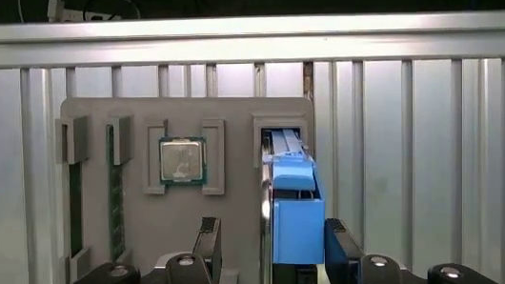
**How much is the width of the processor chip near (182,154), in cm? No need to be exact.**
approx. 3 centimetres

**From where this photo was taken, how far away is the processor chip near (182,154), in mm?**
approx. 295 millimetres

